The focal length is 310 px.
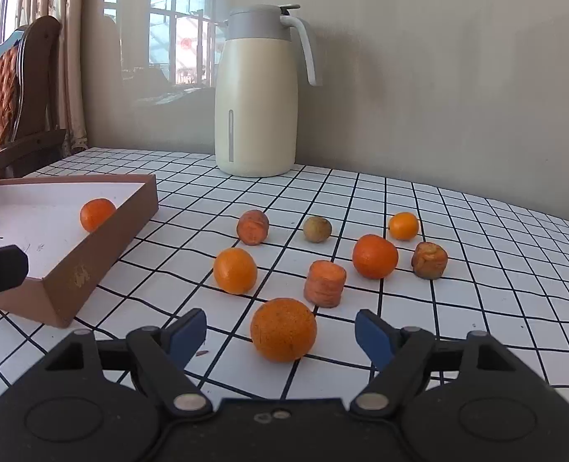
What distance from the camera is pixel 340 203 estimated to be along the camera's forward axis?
398 millimetres

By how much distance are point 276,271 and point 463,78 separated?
455mm

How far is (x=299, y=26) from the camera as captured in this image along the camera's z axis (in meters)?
0.367

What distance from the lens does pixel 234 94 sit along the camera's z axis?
416 millimetres

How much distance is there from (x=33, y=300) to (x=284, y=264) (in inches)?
8.32

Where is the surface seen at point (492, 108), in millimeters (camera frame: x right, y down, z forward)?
(360, -215, 418)

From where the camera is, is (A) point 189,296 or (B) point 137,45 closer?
(A) point 189,296

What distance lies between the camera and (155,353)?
0.241 feet

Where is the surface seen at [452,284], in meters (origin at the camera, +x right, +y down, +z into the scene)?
(0.154, 0.048, 0.252)

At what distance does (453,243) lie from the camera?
1.042 ft

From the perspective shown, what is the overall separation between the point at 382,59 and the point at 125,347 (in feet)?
1.766

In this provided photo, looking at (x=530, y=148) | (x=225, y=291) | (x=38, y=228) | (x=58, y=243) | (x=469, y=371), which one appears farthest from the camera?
(x=530, y=148)

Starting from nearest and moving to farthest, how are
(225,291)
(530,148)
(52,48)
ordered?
(225,291) → (530,148) → (52,48)

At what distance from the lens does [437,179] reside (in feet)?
1.656

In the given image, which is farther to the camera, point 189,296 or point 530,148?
point 530,148

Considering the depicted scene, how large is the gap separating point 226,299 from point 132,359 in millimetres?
154

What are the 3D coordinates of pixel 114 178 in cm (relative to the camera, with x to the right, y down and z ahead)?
(-21.1, -6.7, 34.1)

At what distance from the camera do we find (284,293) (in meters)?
0.238

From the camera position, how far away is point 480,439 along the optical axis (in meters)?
0.039

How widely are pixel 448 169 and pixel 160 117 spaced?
60.3 cm

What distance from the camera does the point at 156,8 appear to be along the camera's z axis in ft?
1.684

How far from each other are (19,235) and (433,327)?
0.457m

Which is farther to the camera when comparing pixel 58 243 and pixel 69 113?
pixel 69 113
